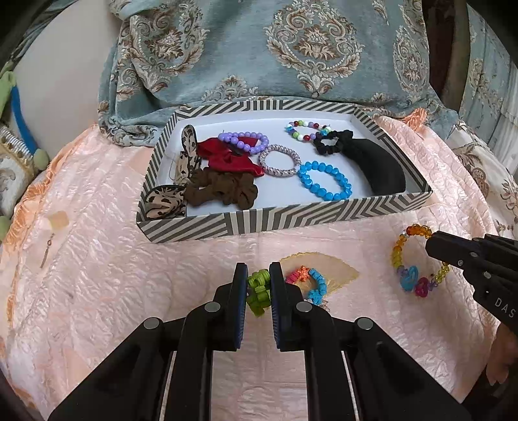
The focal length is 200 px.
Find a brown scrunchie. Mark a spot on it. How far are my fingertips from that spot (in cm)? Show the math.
Where the fingertips would meet: at (258, 269), depth: about 13.1 cm
Brown scrunchie: at (209, 185), depth: about 19.2 cm
Ahead = object depth - fingertip depth = 19.2 - 13.1 = 6.1 cm
Right of the fingertips: about -4.9 cm
Down from the fingertips: about -6.7 cm
Total distance = sqrt(ahead^2 + right^2 + down^2) = sqrt(6.1^2 + (-4.9)^2 + (-6.7)^2) = 10.3 cm
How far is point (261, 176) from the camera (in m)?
0.225
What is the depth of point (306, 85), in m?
0.322
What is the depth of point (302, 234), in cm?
18.2
